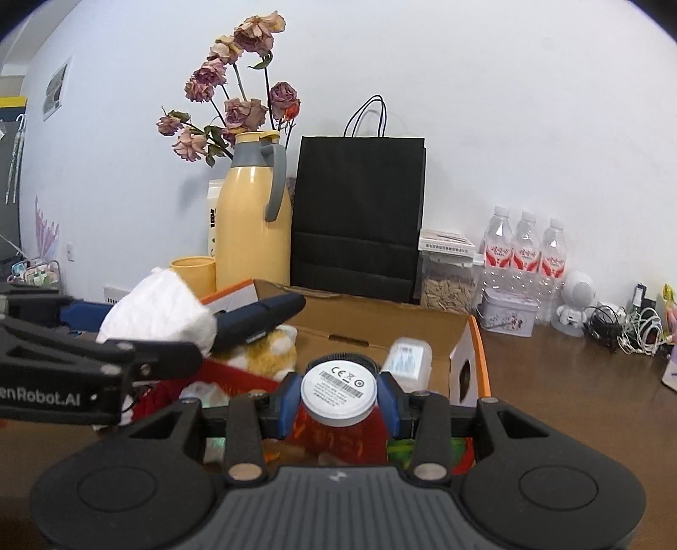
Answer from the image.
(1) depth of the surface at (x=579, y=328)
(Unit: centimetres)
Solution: 53.9cm
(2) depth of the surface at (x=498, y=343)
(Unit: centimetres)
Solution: 48.2cm
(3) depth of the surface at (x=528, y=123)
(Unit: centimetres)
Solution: 50.4cm
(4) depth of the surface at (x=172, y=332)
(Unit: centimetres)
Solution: 13.8cm
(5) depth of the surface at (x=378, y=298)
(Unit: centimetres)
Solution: 60.2cm
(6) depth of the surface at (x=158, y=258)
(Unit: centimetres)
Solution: 92.9cm
